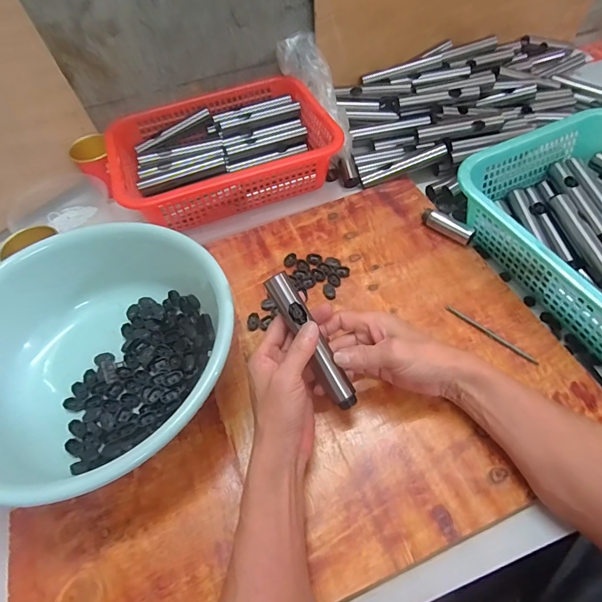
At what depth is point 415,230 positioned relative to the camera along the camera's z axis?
1.886 ft

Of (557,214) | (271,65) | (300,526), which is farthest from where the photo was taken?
(271,65)

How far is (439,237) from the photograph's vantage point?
0.56m

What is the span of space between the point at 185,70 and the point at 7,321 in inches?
18.22

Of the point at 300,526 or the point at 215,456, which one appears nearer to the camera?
the point at 300,526

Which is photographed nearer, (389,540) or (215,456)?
(389,540)

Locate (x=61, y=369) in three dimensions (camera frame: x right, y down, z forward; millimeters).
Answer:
(-275, 79, 456)

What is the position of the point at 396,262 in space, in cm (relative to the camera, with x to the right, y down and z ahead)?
(13.2, -5.3, 54.6)

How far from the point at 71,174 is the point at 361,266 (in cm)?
48.2

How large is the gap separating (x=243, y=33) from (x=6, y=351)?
569 millimetres

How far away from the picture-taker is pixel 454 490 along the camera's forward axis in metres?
0.38

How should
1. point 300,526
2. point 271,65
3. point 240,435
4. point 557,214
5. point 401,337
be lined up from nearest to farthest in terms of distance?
point 300,526 < point 401,337 < point 240,435 < point 557,214 < point 271,65

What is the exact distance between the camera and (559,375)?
43.7 cm

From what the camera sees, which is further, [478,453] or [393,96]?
[393,96]

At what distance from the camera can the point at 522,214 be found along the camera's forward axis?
21.90 inches

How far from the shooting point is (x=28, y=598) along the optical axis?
0.35 m

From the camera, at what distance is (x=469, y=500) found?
1.236ft

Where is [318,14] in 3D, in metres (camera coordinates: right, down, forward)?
(0.028, -0.454, 0.631)

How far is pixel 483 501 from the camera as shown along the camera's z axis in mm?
372

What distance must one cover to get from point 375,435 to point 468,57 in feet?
2.28

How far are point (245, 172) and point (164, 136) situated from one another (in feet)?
0.68

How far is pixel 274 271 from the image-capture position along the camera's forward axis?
547mm

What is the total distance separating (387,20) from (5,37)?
1.906ft
